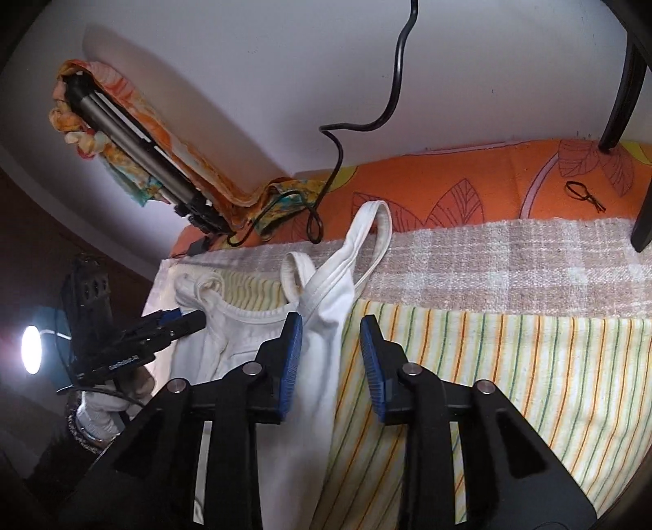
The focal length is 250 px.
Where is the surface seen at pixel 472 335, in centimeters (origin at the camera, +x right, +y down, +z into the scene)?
(6.8, 3.5, 10.0)

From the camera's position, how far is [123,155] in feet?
0.640

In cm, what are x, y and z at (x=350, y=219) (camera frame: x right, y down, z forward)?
(1.8, -3.2, 20.2)

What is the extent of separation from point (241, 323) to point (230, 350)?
2.5cm

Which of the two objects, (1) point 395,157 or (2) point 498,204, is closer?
(2) point 498,204

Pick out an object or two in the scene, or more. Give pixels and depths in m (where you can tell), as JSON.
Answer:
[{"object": "striped sheet", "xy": [509, 359], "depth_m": 0.081}, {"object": "checked blanket", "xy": [509, 248], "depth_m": 0.110}, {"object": "small black hair tie", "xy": [582, 195]}]

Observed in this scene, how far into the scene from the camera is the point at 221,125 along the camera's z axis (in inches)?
8.72

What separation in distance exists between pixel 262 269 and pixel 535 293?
0.218 m

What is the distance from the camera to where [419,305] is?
0.127m

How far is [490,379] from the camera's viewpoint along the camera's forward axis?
0.270ft

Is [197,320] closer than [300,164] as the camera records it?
Yes

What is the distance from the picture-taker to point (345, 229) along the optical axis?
7.86 inches

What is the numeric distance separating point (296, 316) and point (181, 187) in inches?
9.18

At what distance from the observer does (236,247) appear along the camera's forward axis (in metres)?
0.297

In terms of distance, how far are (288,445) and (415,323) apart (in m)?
0.099

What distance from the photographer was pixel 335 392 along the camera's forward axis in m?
0.121

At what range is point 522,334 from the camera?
8.2cm

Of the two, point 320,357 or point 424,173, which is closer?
point 320,357
